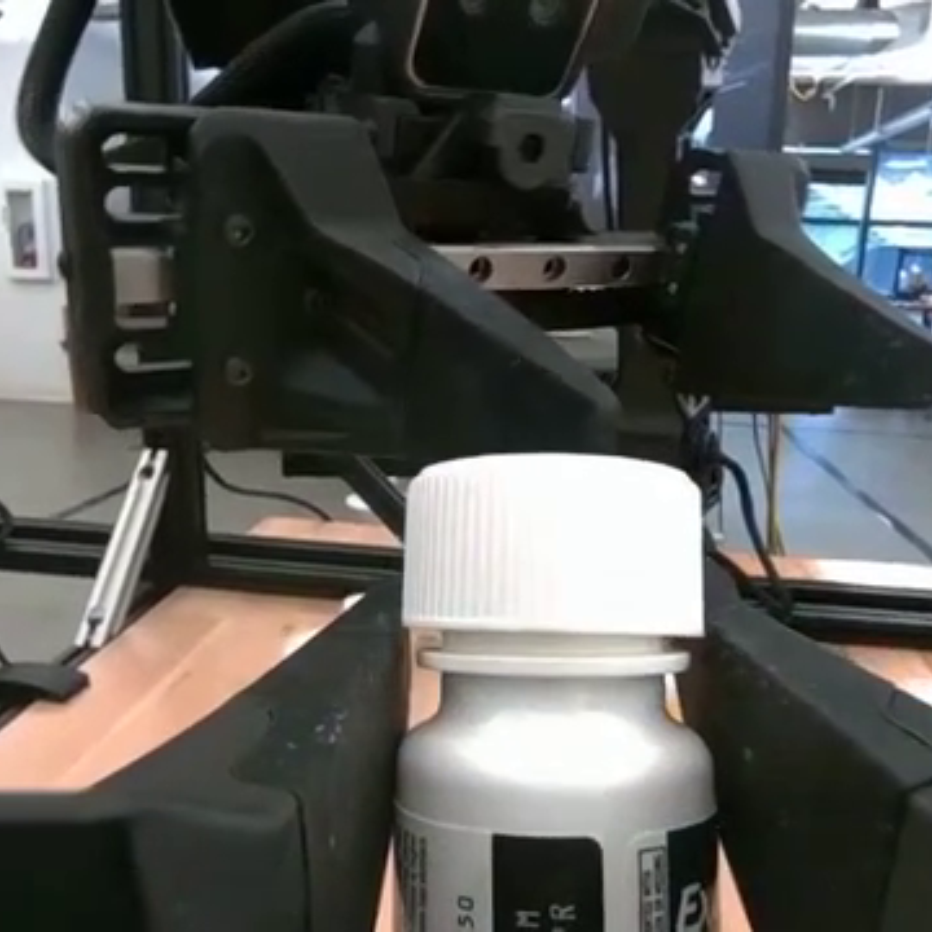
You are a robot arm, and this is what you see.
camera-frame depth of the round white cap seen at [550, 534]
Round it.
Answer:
8 cm
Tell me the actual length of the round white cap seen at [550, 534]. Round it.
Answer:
3 cm
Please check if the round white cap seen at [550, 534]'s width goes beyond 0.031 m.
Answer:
no
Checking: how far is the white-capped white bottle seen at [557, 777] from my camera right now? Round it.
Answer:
8 cm
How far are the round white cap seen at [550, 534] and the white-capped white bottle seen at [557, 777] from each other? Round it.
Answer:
2 cm
